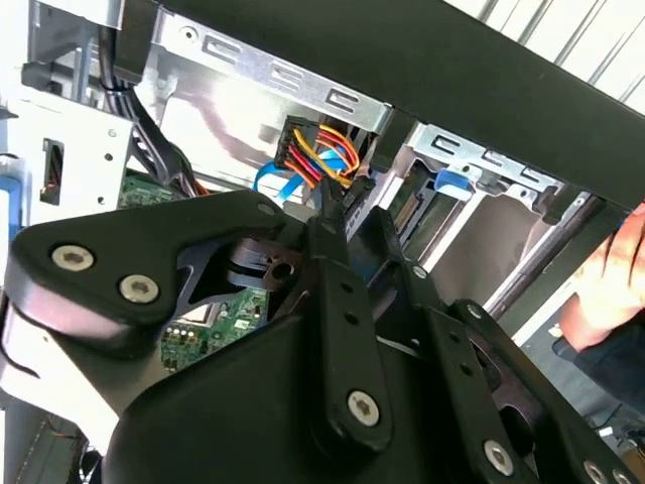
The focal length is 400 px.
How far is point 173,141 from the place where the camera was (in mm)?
315

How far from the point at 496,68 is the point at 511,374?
0.103 m

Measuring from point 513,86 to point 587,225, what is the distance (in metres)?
0.086

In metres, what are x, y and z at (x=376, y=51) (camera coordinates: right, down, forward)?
(0.018, -0.062, 0.133)

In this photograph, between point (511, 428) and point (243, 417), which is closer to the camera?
point (243, 417)

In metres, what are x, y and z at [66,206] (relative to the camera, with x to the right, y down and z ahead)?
(-0.103, -0.013, 0.160)

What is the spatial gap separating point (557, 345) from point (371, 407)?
2.680 feet

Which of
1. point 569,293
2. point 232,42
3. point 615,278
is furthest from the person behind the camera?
point 569,293

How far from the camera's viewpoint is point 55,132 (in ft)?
0.470

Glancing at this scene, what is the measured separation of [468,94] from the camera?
14.4 cm

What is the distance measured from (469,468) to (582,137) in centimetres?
14.8

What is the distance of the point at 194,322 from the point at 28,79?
0.301 metres

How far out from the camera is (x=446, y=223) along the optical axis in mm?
204

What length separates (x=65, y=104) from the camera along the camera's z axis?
0.452 ft

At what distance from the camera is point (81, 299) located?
2.56 inches

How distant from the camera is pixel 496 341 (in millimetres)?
114

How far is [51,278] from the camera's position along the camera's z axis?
0.214 feet

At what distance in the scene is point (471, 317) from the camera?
0.396 ft

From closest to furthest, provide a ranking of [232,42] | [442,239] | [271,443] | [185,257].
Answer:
[271,443], [185,257], [232,42], [442,239]

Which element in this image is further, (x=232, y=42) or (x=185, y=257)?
(x=232, y=42)

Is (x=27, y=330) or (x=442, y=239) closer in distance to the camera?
(x=27, y=330)

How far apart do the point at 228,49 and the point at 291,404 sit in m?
0.110

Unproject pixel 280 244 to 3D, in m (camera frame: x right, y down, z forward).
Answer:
(-0.012, 0.002, 0.117)
